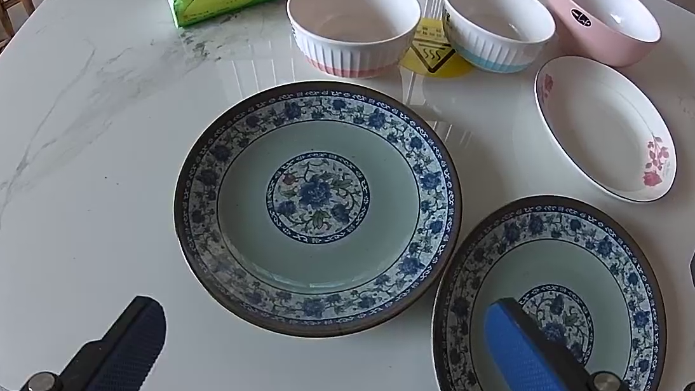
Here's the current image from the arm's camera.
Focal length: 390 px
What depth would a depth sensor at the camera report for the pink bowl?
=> 34.8 centimeters
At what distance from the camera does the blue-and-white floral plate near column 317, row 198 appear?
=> 27.7 centimeters
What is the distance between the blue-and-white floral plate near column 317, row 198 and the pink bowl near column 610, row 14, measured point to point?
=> 42.3 centimeters
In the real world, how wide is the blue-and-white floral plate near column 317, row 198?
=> 19.5 centimeters
